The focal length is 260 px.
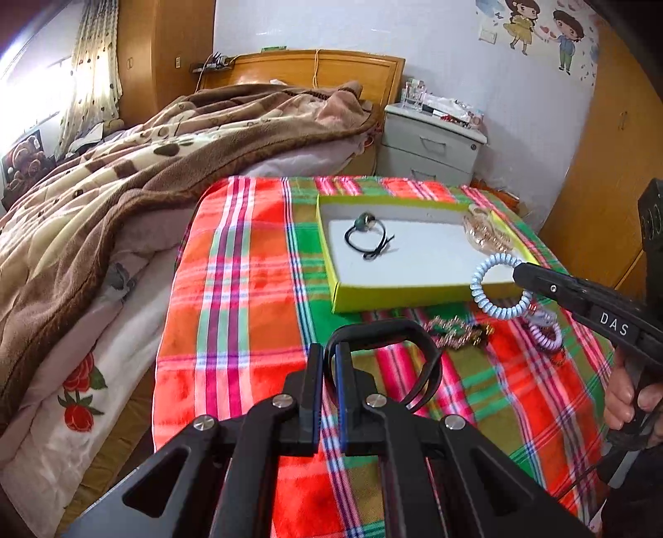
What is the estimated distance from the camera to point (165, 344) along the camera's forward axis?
0.578 feet

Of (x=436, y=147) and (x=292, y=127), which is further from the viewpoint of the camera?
(x=436, y=147)

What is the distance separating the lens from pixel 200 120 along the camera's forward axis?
2.432 feet

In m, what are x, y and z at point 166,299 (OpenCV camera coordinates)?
(-0.257, 0.024, 0.347)

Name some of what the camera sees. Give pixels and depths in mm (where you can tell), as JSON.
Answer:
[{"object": "tray", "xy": [397, 297], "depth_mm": 210}, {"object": "grey nightstand", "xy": [431, 145], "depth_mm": 799}, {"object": "plaid cloth", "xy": [248, 290], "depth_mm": 223}, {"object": "beaded gold bracelet", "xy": [453, 330]}, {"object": "brown blanket", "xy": [103, 198]}, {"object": "black open bangle", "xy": [387, 330]}]

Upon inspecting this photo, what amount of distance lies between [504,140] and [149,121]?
5.874 ft

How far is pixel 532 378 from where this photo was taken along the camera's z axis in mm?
179

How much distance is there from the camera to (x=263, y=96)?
998 millimetres

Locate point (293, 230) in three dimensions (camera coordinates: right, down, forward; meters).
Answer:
(-0.040, -0.062, 0.289)

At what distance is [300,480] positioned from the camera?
12.4 cm

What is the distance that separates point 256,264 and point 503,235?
316mm

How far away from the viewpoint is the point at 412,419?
0.219 feet

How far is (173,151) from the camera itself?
56.1 cm

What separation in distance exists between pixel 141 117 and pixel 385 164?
1854mm

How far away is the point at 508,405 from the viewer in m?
0.161

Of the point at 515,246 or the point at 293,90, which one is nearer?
the point at 515,246

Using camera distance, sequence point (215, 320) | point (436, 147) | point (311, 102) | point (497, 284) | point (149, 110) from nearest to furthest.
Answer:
point (215, 320) < point (497, 284) < point (436, 147) < point (311, 102) < point (149, 110)

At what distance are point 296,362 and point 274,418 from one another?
0.370ft
